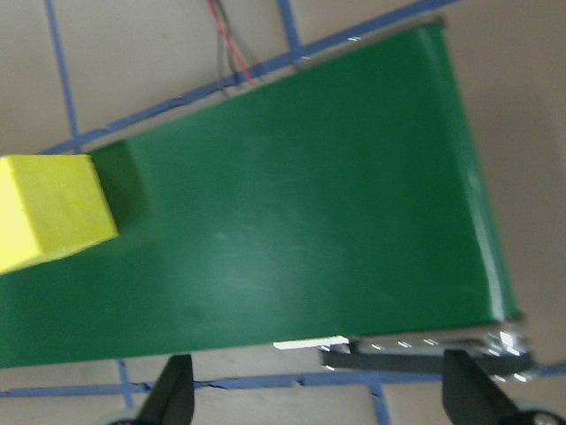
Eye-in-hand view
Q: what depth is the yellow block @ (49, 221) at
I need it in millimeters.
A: Looks like 260 mm.
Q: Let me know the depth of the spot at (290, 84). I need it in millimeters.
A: The camera is 241 mm from the spot at (290, 84).
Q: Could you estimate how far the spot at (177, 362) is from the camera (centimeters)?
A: 13.7 cm or so.
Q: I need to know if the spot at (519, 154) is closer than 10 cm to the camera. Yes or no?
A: no
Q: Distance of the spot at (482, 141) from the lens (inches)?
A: About 10.5 in.
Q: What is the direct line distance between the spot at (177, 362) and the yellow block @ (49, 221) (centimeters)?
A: It comes to 17.4 cm.
